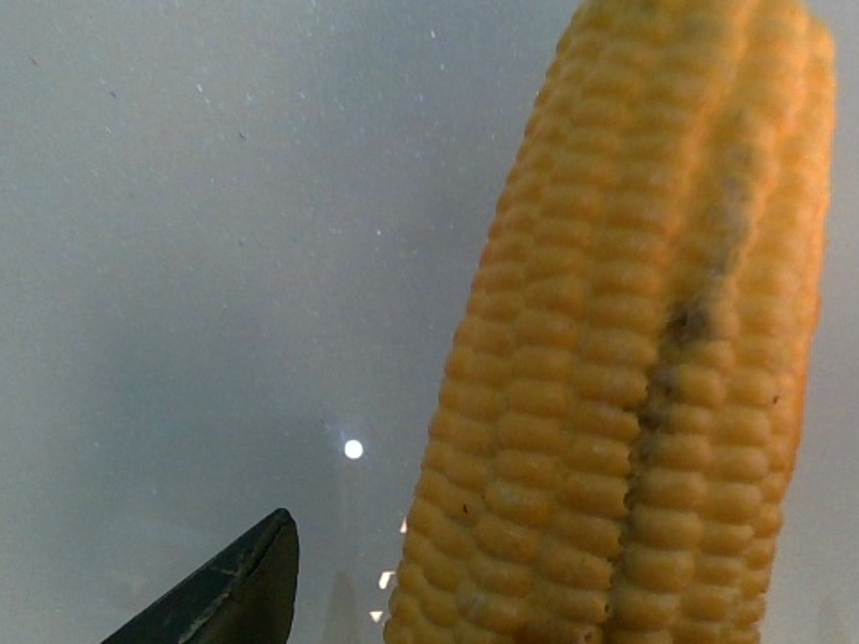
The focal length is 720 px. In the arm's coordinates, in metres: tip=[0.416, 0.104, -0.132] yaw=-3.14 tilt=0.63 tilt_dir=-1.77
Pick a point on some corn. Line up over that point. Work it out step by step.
Corn: pixel (577, 605)
Going straight down, the gripper lands at: (587, 540)
Gap right in the picture ≈ -0.008 m
Gap up in the picture ≈ -0.002 m
Picture right, in the arm's axes = (cos(yaw), sin(yaw)) = (cos(-3.14), sin(-3.14)) = (-1.000, -0.002)
Picture up, in the arm's axes = (-sin(yaw), cos(yaw)) = (0.002, -1.000)
Move = gap right × picture right + gap up × picture up = -0.008 × (-1.000, -0.002) + (-0.002) × (0.002, -1.000) = (0.008, 0.002) m
Goal = tip + move = (0.416, 0.104) + (0.008, 0.002) = (0.424, 0.106) m
Distance to move = √(0.008² + 0.002²) = 0.008 m
Already lined up (within 0.02 m)? 0.008 < 0.02, so yes
